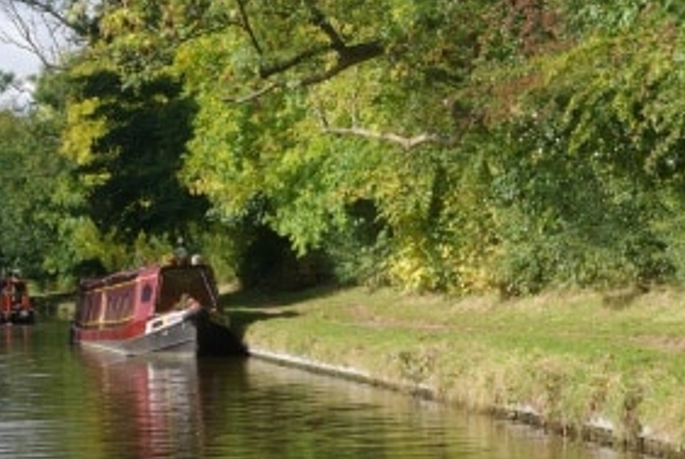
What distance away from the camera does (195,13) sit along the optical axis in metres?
38.4

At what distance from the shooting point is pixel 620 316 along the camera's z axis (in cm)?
3489

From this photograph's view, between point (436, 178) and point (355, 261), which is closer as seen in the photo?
point (436, 178)

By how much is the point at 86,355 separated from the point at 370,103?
1243cm

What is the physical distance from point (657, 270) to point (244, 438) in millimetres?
12831

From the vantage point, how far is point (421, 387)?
103ft

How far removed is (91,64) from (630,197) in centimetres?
1552

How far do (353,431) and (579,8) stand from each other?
10.7 metres

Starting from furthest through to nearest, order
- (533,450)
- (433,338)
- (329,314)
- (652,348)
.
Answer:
(329,314) → (433,338) → (652,348) → (533,450)

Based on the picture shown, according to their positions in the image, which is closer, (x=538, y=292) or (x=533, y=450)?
(x=533, y=450)

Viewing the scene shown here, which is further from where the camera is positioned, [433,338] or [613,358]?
[433,338]

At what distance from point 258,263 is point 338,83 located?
76.0ft

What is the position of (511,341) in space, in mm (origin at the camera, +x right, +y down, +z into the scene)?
(2466, 1632, 31045)

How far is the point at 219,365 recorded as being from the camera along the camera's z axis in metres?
43.6

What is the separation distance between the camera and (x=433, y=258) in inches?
1844

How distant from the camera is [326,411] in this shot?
2936cm

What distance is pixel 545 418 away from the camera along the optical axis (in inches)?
988

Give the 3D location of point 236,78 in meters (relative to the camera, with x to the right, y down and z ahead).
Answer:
(-2.01, -2.86, 40.54)

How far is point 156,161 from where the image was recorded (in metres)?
65.3

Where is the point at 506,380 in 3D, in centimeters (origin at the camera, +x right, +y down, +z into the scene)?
(208, 191, 2692)

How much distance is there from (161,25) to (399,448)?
16.8 meters

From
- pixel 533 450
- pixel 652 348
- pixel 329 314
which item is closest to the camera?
pixel 533 450

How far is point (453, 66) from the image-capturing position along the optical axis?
3885 centimetres
